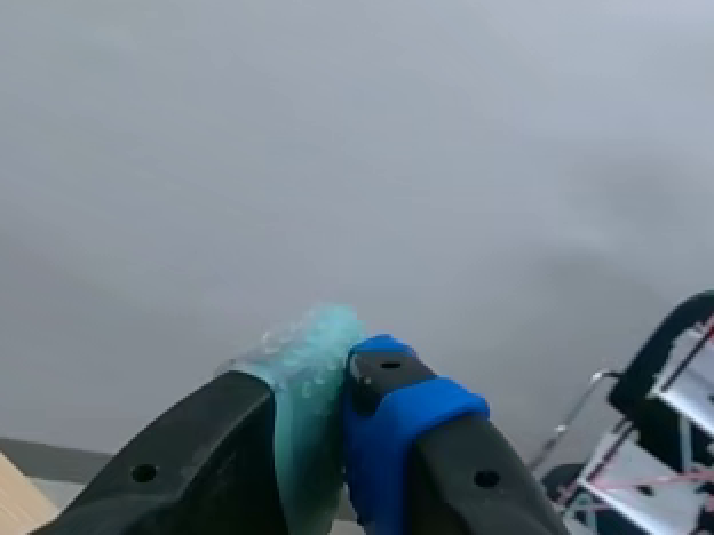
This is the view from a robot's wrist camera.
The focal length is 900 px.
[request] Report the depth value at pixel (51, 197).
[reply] That's 112.6 cm.
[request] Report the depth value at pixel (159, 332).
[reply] That's 129.7 cm.
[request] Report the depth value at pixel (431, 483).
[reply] That's 9.1 cm.
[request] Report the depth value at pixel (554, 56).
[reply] That's 111.0 cm.
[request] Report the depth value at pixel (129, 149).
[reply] That's 110.5 cm.
